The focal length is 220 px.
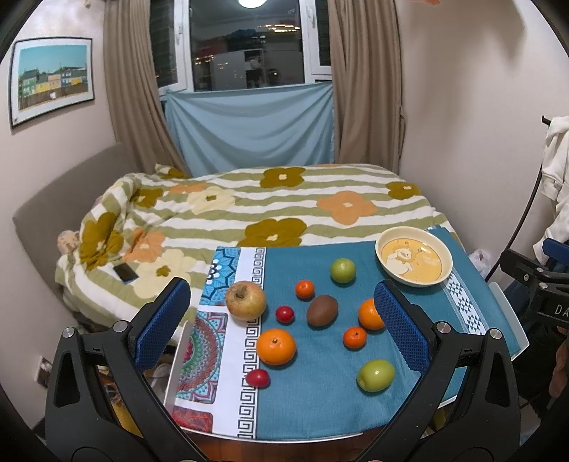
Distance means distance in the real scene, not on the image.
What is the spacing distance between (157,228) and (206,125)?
941 mm

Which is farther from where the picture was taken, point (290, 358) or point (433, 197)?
point (433, 197)

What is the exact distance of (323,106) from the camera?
4.919 ft

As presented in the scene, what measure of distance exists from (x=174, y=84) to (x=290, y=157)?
3.673 ft

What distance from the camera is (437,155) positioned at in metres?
1.045

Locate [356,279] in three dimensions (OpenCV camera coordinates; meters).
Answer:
(0.156, 0.131, 0.430)

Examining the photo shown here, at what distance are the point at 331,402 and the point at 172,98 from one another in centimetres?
187.3

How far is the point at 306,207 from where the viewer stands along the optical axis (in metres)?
1.032

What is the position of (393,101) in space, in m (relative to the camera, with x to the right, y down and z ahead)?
(0.810, -0.850, 1.294)

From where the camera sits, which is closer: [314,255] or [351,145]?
[314,255]

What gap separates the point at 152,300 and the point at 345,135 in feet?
5.021

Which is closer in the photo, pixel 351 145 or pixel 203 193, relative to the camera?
pixel 203 193

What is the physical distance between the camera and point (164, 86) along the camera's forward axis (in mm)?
1299

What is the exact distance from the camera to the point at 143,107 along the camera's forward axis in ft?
4.093

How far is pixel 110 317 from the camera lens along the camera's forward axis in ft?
1.826

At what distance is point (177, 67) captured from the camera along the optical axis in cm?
123.2

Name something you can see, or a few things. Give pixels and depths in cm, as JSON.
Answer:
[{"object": "empty cream bowl", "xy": [388, 245], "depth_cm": 49.8}, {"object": "blue cloth", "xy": [320, 391], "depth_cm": 24.5}, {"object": "brown kiwi", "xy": [322, 310], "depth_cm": 34.1}, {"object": "phone", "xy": [125, 273], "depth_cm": 69.9}, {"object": "flowered quilt", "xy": [249, 206], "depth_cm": 109.2}, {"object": "yellow-red apple", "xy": [245, 300], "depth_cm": 34.0}]

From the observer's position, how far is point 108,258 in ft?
2.408
